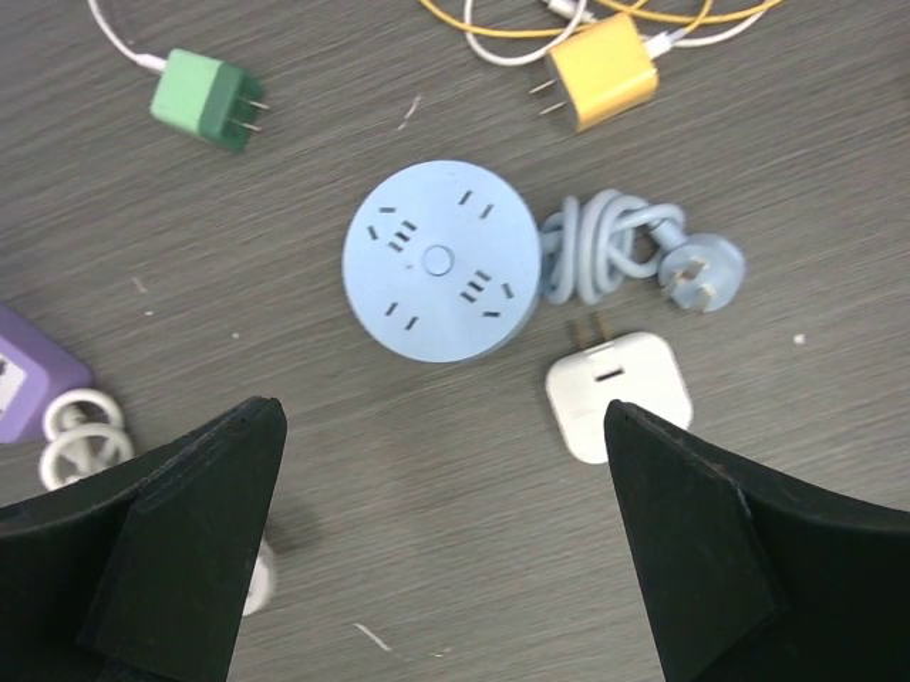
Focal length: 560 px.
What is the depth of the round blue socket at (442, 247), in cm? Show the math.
Real size ~ 9.8 cm
Endpoints: (442, 161), (442, 361)
Size in pixels = 361 - 161 = 200 px
Distance = focal length * real size / size in pixels = 560 * 9.8 / 200 = 27.4 cm
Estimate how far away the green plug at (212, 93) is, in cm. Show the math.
Real size ~ 4.1 cm
Endpoints: (197, 136), (224, 63)
Size in pixels = sqrt((224 - 197)**2 + (136 - 63)**2) = 78 px
Distance = focal length * real size / size in pixels = 560 * 4.1 / 78 = 29.4 cm
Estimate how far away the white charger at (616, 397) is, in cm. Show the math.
Real size ~ 6.5 cm
Endpoints: (557, 420), (680, 374)
Size in pixels = sqrt((680 - 557)**2 + (420 - 374)**2) = 131 px
Distance = focal length * real size / size in pixels = 560 * 6.5 / 131 = 27.8 cm
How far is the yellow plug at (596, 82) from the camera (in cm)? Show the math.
Real size ~ 4.2 cm
Endpoints: (575, 36), (612, 116)
Size in pixels = sqrt((612 - 575)**2 + (116 - 36)**2) = 88 px
Distance = focal length * real size / size in pixels = 560 * 4.2 / 88 = 26.7 cm
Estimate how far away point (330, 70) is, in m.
0.314
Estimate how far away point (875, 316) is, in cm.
28.2
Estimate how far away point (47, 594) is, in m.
0.061
